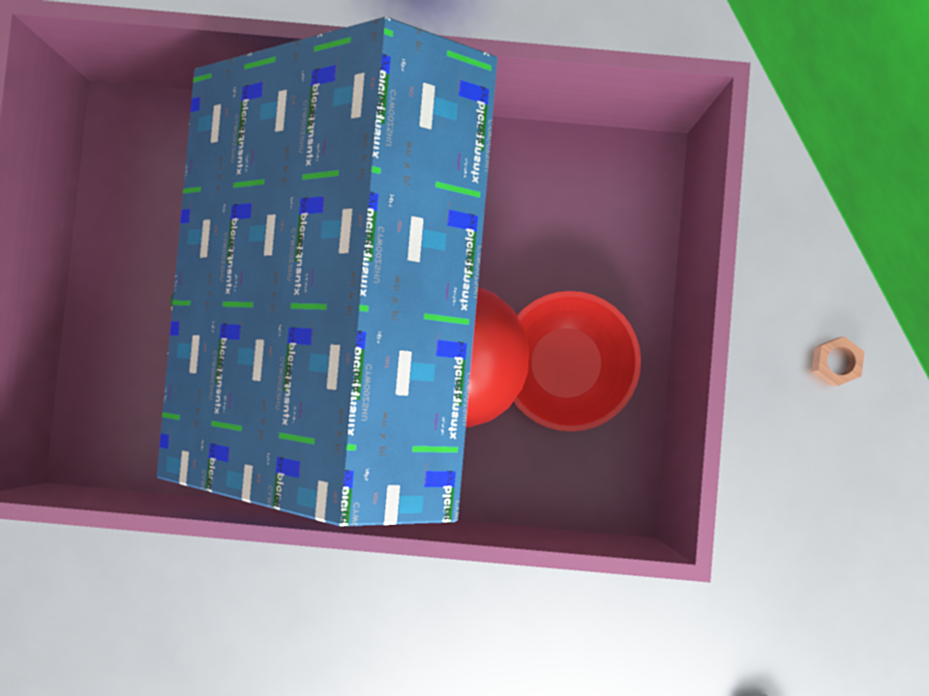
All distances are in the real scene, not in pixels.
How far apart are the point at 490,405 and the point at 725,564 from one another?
0.629 ft

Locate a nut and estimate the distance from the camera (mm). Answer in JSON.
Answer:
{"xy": [853, 362], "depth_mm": 669}

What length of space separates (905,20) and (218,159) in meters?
0.677

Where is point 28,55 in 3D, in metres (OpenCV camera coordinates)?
(-0.229, -0.154, 0.591)

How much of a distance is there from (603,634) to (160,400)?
299 millimetres

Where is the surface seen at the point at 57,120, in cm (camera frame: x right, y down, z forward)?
(-23.1, -12.9, 63.9)

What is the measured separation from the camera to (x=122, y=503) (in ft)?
1.967

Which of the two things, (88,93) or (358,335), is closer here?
(358,335)

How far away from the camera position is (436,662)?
668 mm

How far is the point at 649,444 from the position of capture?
0.672 metres

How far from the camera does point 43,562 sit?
2.202 feet

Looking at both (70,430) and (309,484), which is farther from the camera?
(70,430)

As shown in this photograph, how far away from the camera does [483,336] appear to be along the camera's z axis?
57.6cm

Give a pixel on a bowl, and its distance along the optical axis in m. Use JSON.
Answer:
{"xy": [577, 362], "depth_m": 0.671}

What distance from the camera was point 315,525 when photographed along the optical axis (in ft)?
1.892

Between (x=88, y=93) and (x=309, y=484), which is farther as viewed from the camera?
(x=88, y=93)

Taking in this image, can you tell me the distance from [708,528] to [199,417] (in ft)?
0.828

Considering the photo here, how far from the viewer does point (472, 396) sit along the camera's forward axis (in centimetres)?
58.0

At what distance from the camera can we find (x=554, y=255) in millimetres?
678
